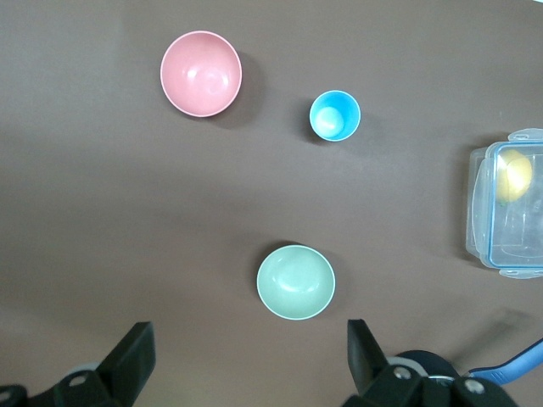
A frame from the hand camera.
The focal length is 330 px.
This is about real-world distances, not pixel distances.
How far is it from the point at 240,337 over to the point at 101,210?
Best guess: 36.4cm.

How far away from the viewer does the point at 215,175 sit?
The point at 215,175 sits about 60.5cm away.

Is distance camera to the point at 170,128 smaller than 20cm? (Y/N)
N.

